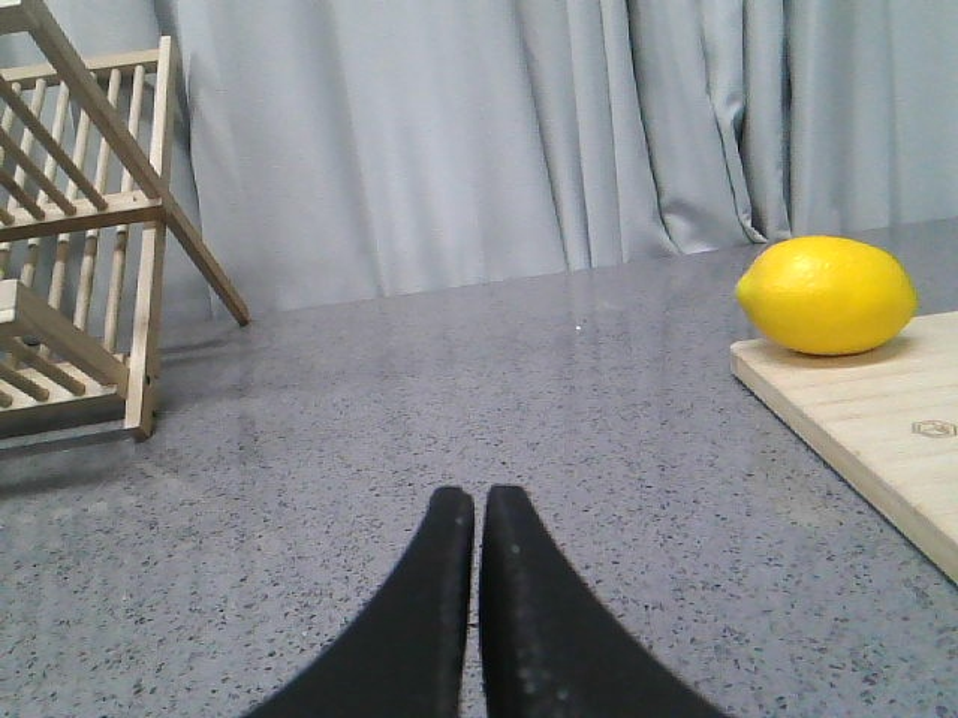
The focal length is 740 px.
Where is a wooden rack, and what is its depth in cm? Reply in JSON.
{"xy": [83, 255], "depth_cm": 59.9}
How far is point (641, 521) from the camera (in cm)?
31.4
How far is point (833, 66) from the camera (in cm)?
72.6
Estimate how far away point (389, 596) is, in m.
0.082
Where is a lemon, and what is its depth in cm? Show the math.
Pixel: (827, 295)
Endpoints: (827, 237), (827, 355)
Apparent span = 355 - 237 = 118 px
True span ≈ 6.2 cm
Distance = focal length × true span / apparent span = 740 × 6.2 / 118 = 38.9 cm
